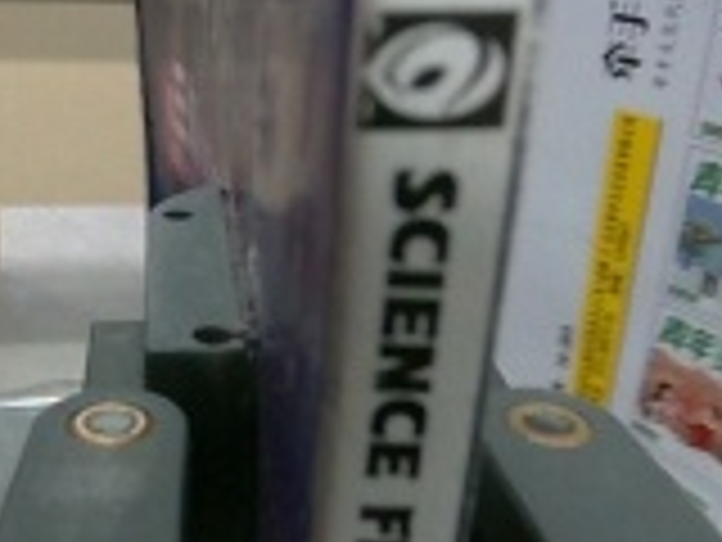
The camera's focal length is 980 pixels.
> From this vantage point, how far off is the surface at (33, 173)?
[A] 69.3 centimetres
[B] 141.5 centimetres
[B] 141.5 centimetres
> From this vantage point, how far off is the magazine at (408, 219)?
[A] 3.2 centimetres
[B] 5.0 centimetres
[B] 5.0 centimetres
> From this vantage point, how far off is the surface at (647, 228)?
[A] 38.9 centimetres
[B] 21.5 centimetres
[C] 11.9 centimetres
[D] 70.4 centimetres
[B] 21.5 centimetres
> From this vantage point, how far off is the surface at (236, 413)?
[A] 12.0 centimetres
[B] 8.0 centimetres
[B] 8.0 centimetres
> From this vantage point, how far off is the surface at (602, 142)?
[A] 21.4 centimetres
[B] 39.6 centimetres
[A] 21.4 centimetres
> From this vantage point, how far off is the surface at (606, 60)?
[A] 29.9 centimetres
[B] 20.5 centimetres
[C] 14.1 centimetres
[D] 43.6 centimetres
[B] 20.5 centimetres
